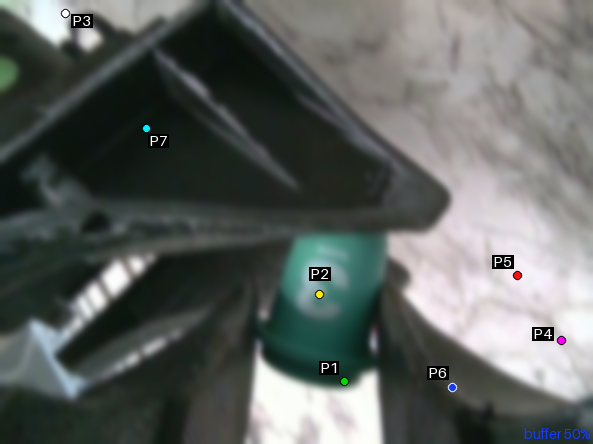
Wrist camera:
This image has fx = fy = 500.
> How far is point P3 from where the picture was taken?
378 millimeters.
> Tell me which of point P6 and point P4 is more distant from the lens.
Point P4.
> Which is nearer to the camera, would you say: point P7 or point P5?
Point P7.
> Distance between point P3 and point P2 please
351 millimeters.
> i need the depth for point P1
127 millimeters.
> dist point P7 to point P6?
95 millimeters.
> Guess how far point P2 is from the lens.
127 millimeters.
